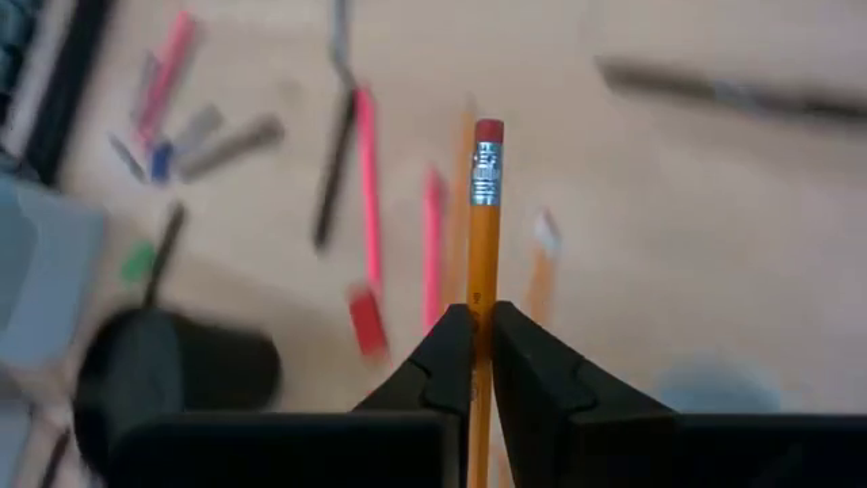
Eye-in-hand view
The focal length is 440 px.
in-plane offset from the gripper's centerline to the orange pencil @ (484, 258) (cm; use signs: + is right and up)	(+0.0, +1.9)
